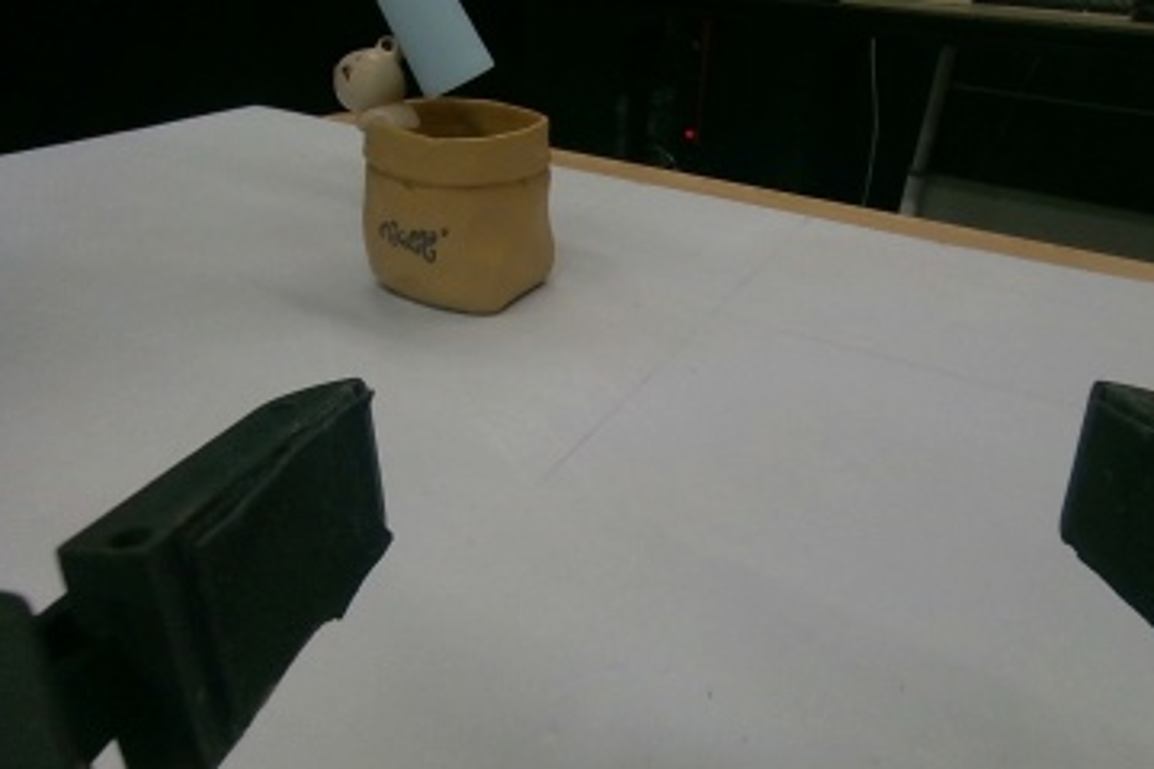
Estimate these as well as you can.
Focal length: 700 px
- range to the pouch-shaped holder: 272 mm
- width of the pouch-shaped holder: 76 mm
